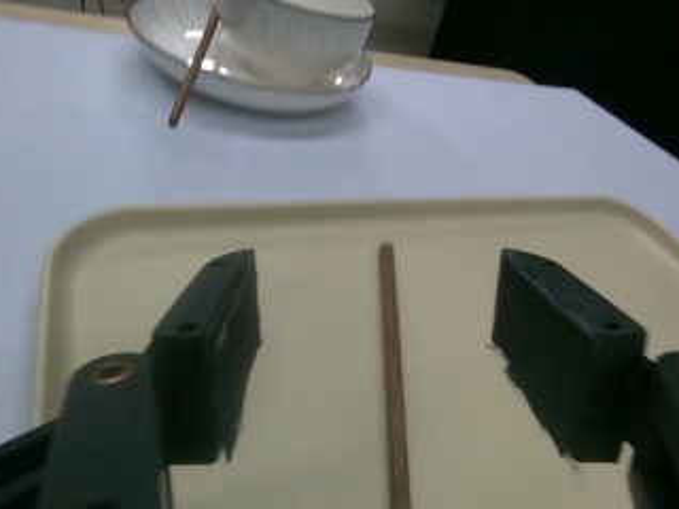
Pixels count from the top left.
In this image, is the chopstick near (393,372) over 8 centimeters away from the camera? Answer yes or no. Yes.
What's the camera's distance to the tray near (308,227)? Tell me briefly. The distance from the camera to the tray near (308,227) is 23.7 centimeters.
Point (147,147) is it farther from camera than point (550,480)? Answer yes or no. Yes.
